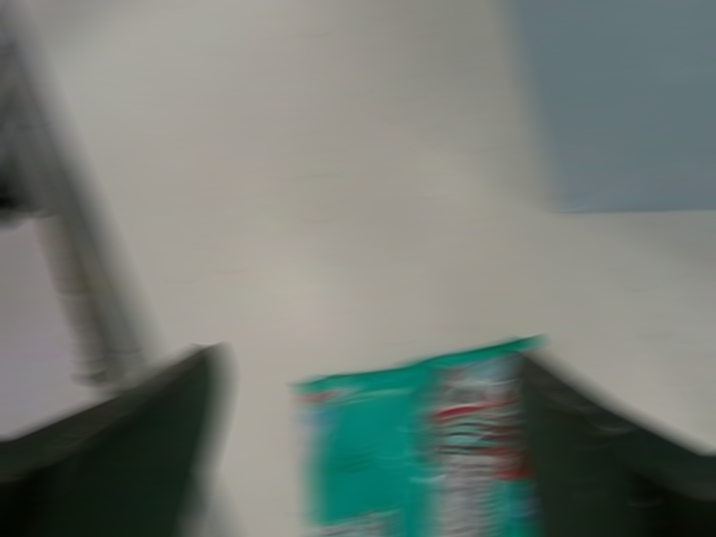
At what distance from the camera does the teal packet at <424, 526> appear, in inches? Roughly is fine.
Around 10 in.

